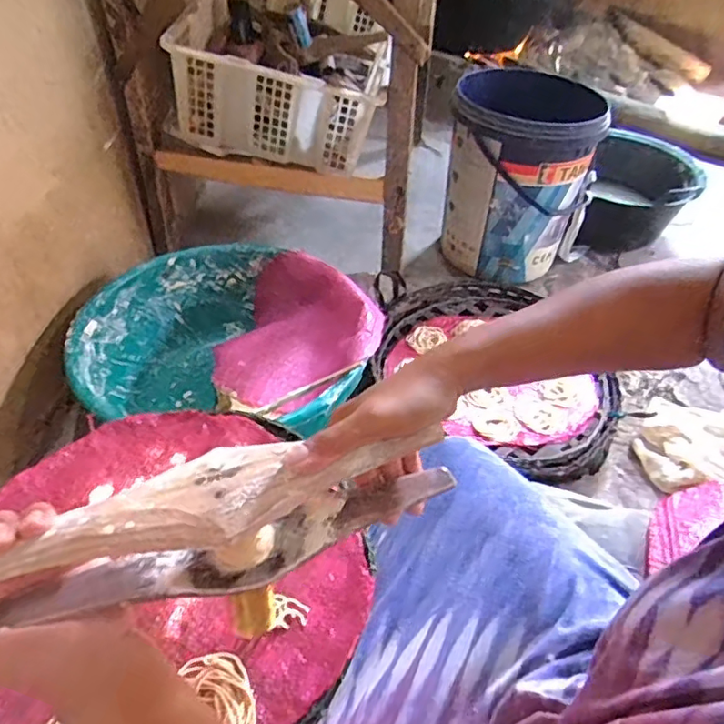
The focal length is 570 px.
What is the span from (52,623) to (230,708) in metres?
0.159

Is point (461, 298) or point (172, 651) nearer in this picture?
point (172, 651)

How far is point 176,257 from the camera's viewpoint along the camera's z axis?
102.9 centimetres

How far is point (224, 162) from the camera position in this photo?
1.078 metres

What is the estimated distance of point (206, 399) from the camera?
3.403ft

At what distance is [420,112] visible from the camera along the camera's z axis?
1887 mm

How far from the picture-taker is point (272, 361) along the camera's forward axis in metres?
0.955

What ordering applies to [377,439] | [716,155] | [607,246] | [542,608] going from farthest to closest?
[716,155], [607,246], [542,608], [377,439]

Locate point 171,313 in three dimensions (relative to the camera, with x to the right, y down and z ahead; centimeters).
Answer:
(-34.9, -9.1, 107.1)

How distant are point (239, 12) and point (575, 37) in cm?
165.2

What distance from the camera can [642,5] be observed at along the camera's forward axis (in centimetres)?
226.2

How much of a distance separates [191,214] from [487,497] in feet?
3.592

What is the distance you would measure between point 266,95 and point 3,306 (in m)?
0.514

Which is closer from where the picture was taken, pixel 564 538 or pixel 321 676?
pixel 321 676

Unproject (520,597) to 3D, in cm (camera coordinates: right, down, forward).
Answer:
(16.2, 23.8, 58.1)

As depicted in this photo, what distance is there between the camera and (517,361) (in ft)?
1.360

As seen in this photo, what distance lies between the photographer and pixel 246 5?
109.9 cm

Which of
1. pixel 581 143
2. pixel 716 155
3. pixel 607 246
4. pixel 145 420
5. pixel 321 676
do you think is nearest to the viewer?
pixel 321 676

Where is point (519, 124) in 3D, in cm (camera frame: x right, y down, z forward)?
(28.7, -43.2, 100.7)

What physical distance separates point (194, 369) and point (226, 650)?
66.2cm

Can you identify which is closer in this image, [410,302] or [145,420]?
[145,420]

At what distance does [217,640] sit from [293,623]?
0.202ft

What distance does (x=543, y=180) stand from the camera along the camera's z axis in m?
1.105
